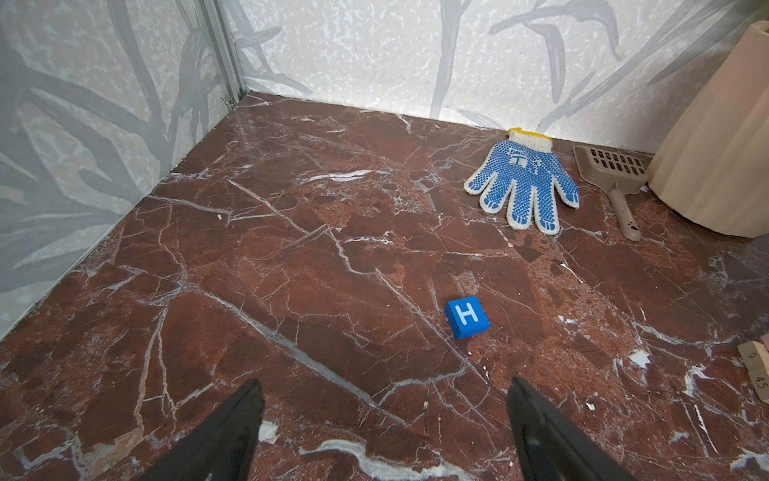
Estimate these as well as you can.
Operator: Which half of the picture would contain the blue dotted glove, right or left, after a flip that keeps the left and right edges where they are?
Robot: Right.
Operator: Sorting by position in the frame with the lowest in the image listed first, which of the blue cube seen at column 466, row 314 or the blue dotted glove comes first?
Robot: The blue cube.
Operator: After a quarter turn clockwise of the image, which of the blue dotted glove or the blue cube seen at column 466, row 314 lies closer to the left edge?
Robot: The blue cube.
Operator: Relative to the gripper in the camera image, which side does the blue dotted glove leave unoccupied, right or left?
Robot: Left.
